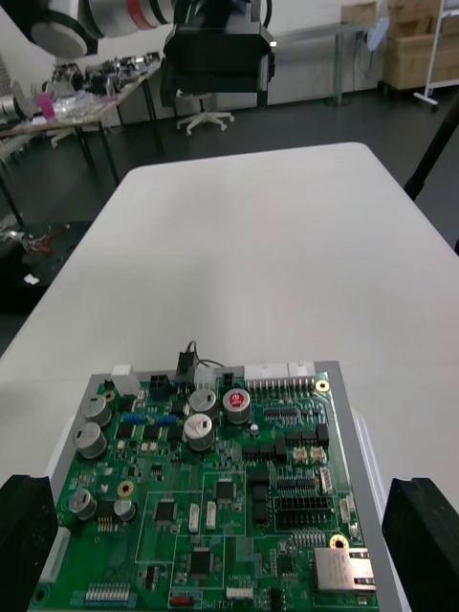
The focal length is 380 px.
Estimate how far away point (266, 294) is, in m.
0.589
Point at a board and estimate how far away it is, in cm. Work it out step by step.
Pixel: (273, 502)
Edges: (62, 488), (352, 490)
Size in pixels = sqrt((352 - 62)^2 + (490 - 488)^2) = 290 px
True size ≈ 17.1 cm
Distance = focal length * true size / size in pixels = 380 * 17.1 / 290 = 22.4 cm
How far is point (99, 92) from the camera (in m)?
2.525
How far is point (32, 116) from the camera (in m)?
2.303
